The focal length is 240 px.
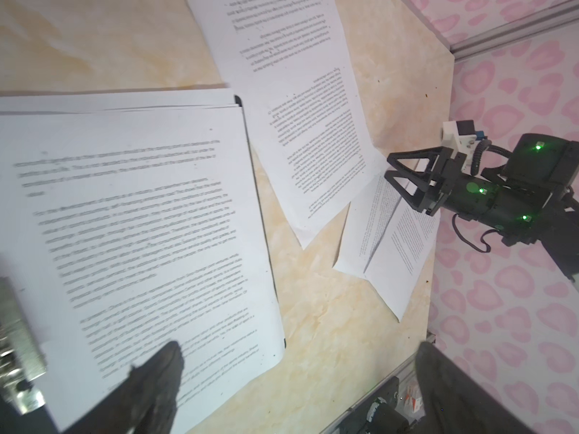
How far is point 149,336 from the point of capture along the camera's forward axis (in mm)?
229

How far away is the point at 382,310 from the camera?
49.3 centimetres

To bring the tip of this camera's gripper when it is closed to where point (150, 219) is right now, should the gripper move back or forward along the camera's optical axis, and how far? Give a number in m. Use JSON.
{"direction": "forward", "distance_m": 0.125}

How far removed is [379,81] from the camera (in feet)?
1.343

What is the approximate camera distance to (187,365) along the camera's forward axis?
0.835ft

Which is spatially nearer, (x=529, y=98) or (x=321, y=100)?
(x=321, y=100)

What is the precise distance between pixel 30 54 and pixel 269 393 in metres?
0.394

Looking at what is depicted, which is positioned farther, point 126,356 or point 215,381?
point 215,381

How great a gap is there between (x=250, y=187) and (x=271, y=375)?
23.9 cm

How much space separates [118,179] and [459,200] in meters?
0.418

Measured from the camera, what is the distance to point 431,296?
0.709 m

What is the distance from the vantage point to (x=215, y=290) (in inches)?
10.41

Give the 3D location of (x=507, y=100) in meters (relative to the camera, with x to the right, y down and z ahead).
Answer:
(0.515, -0.257, 0.557)

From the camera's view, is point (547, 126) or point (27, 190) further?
point (547, 126)

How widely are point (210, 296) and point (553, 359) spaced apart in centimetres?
75.0

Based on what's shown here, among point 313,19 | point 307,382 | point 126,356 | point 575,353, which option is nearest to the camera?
point 126,356

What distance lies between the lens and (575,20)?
466mm

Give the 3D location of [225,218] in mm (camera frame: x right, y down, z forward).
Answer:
(-68, 1, 262)

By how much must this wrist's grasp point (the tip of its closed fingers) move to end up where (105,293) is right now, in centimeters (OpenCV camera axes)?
(-15.4, 0.8, 11.1)

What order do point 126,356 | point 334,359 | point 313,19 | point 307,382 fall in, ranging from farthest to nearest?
point 334,359 → point 307,382 → point 313,19 → point 126,356

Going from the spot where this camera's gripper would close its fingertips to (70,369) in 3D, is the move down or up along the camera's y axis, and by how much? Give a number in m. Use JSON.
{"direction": "down", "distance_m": 0.062}

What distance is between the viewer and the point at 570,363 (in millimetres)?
500

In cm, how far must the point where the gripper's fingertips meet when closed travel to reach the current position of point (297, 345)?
28.8

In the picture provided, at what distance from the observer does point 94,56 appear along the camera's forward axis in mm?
188

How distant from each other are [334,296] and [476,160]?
0.306m

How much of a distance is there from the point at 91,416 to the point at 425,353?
10.2cm

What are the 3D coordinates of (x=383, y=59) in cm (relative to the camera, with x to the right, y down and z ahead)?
(16.1, -25.2, 41.1)
